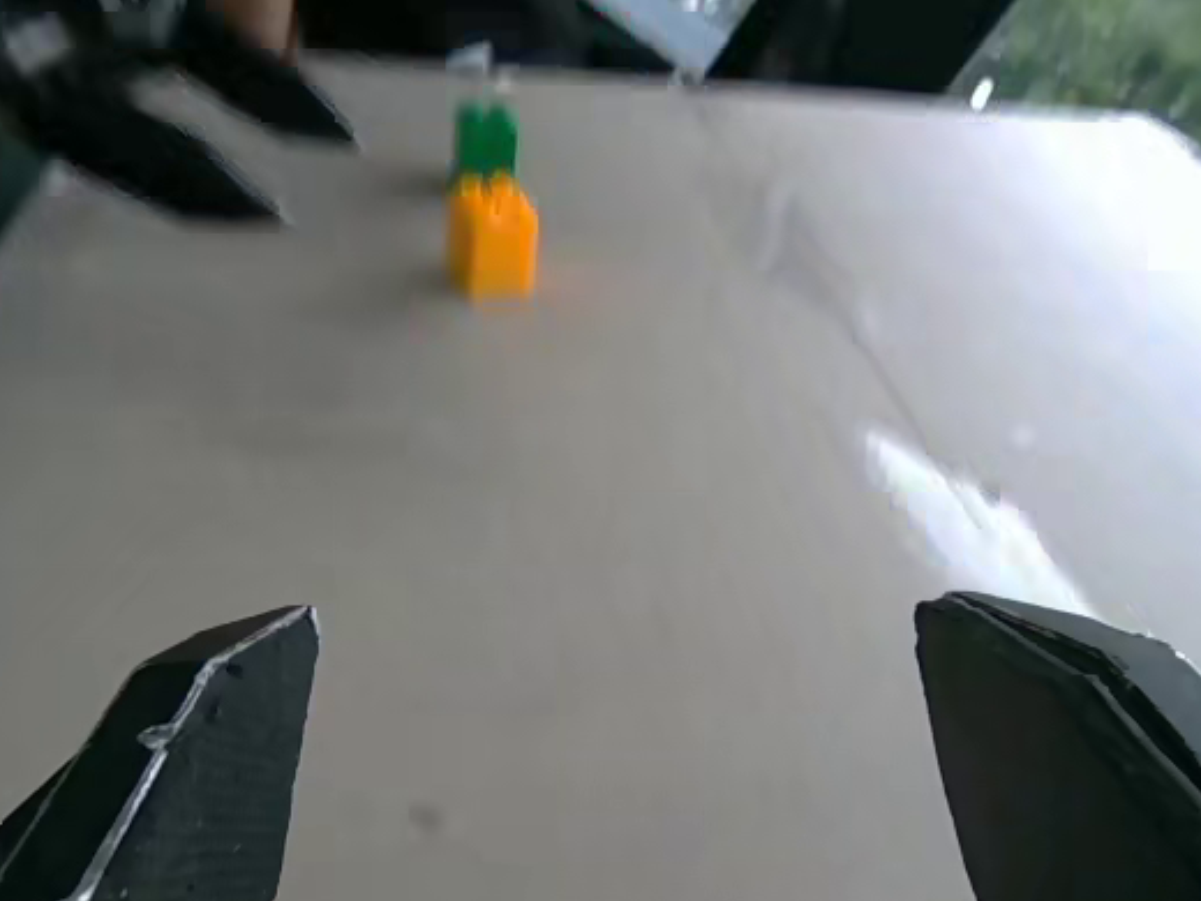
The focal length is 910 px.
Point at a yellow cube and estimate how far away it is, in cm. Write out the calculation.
Location: (493, 218)
Opposite edges: (491, 179), (491, 296)
Apparent size = 296 - 179 = 117 px
Real size: about 5.1 cm
Depth = focal length * real size / apparent size = 910 * 5.1 / 117 = 39.7 cm
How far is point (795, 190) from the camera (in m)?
0.560
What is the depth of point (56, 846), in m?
0.060
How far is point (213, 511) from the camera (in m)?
0.299
